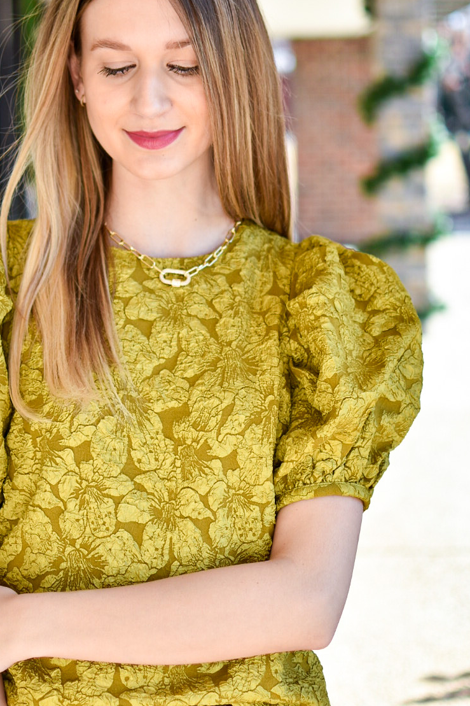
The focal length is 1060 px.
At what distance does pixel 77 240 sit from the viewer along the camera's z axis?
4.83ft

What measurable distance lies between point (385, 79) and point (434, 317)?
2.16 metres

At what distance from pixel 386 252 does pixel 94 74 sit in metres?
8.29

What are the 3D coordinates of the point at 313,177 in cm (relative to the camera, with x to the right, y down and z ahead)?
(109, -244, 1470)

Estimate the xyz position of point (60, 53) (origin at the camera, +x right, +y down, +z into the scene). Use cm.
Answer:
(-24, -41, 143)

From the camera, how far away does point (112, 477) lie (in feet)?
4.21

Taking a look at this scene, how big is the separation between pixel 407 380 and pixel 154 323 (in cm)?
34

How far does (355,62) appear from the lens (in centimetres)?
1475

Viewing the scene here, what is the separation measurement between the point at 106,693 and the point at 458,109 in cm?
2693

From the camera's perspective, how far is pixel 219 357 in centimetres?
137

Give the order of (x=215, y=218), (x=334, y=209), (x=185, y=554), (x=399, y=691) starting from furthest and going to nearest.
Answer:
(x=334, y=209) > (x=399, y=691) > (x=215, y=218) > (x=185, y=554)

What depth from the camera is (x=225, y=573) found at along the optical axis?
123 centimetres

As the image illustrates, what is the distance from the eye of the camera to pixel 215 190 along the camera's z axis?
1546 mm

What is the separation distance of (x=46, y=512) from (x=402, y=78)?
8742 mm

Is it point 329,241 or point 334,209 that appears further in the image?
point 334,209

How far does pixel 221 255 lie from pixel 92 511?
1.39 ft

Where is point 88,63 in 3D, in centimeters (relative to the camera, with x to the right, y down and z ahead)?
(-19, -38, 138)

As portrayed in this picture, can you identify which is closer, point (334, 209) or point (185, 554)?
point (185, 554)

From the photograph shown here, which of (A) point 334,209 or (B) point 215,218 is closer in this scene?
(B) point 215,218

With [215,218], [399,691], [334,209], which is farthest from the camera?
[334,209]

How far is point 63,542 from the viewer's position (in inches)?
50.2

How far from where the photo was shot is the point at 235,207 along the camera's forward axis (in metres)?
1.54

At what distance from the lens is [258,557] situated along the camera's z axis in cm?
131
